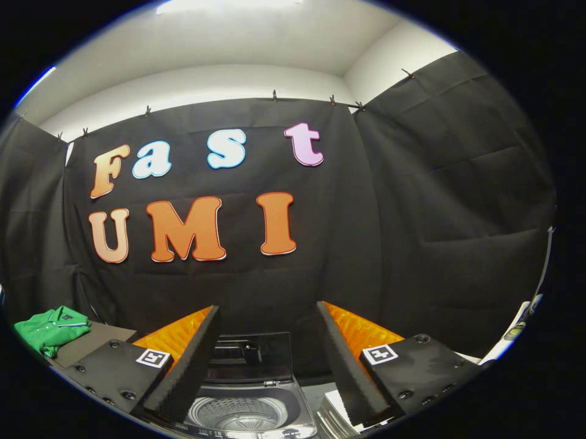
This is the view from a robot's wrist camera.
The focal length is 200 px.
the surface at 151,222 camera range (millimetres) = 819
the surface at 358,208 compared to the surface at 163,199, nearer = surface at 163,199
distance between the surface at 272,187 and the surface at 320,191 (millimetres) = 248
